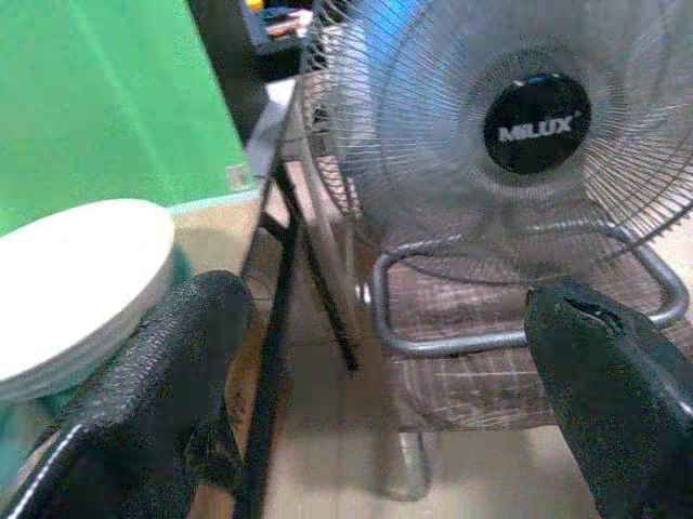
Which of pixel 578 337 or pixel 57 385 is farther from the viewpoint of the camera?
pixel 57 385

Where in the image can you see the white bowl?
(75, 285)

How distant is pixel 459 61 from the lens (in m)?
0.356

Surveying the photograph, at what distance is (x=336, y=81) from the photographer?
391mm

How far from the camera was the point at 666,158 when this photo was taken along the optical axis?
0.391 meters

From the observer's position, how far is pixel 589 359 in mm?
75

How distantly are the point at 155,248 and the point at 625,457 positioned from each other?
257mm

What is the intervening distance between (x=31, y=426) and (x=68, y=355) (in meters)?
0.081

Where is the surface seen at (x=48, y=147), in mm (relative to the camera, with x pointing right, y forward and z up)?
(-263, 379, 98)

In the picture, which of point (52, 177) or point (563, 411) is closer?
point (563, 411)

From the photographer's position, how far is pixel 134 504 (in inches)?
2.37

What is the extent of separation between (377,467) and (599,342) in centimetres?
84.7

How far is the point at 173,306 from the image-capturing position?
7.6cm

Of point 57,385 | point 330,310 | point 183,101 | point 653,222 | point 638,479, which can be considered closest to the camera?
point 638,479

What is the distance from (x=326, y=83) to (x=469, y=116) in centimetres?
13.1

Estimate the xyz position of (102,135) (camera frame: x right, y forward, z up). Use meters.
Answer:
(-0.211, 0.372, 0.106)

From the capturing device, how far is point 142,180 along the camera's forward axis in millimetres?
400

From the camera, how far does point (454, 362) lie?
0.546 meters
